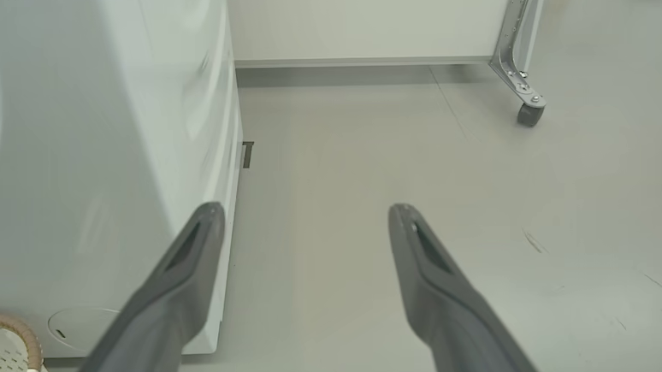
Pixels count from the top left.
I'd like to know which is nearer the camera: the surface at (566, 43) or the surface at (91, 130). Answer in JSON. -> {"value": "surface at (91, 130)"}
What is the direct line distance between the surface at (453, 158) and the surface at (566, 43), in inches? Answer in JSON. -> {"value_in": 27.1}
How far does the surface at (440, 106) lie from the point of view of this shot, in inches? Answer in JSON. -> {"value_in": 36.8}
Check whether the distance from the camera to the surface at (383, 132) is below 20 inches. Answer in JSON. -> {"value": false}
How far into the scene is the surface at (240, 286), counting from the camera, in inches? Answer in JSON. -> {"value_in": 22.2}
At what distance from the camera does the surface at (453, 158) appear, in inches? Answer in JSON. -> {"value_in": 31.4}
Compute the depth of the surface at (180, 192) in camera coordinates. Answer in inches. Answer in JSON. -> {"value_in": 13.2}
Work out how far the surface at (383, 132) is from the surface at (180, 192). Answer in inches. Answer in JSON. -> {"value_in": 22.7}
